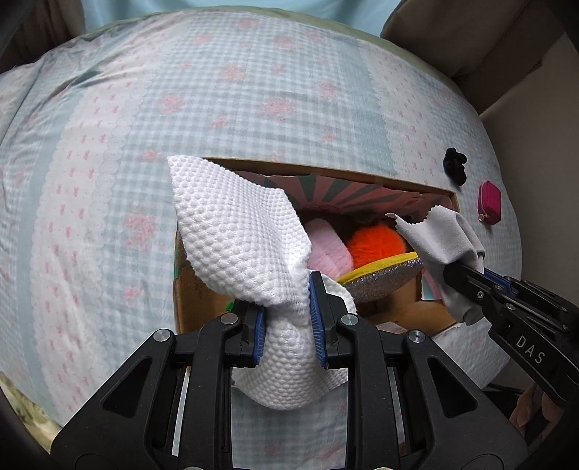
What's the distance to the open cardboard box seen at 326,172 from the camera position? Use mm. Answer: 194
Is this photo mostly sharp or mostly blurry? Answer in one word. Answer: Sharp
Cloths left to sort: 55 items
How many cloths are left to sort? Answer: 55 items
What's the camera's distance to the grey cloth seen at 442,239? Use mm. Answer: 131
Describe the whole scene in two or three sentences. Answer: An open cardboard box holding several soft-looking items sits on a table covered with a pale blue and white patterned cloth. Black gripper fingers reach in from the bottom with a white textured cloth in front of them, and another black gripper on the right holds a second white cloth. Two small items lie on the table near its right edge.
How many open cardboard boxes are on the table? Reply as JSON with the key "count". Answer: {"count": 1}
